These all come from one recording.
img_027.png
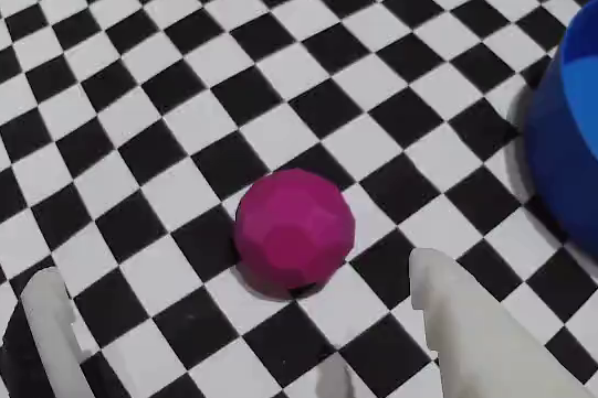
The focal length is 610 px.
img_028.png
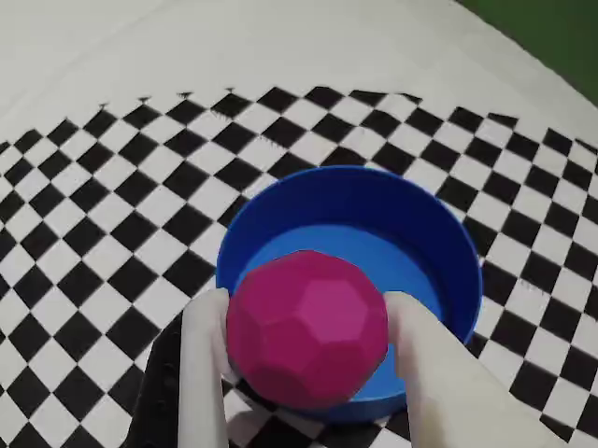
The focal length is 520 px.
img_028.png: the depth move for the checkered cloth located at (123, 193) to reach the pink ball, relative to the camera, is closer
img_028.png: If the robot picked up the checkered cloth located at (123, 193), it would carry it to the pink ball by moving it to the right in the frame.
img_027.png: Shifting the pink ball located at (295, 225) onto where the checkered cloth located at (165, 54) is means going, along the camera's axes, 0.059 metres left, 0.058 metres up and 0.065 metres forward.
